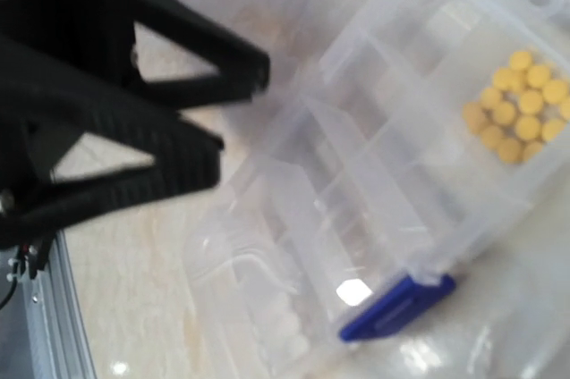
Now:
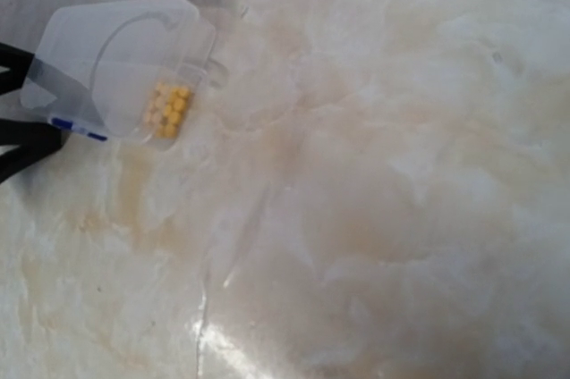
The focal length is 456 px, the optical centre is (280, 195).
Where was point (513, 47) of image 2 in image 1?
out of view
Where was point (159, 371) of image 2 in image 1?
out of view
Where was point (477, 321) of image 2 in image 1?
out of view
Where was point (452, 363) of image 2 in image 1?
out of view
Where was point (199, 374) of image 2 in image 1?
out of view
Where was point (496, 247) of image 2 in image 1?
out of view
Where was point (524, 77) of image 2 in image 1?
out of view
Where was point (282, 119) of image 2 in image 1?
out of view
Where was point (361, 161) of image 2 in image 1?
out of view
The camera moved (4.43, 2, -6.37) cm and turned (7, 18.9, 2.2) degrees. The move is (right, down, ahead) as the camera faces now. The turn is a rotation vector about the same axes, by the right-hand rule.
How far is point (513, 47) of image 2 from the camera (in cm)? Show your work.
Match in image 1: out of view, so can't triangulate
Depth: about 12.5 cm
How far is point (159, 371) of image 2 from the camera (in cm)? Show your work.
Match in image 1: out of view, so can't triangulate
Depth: about 16.6 cm
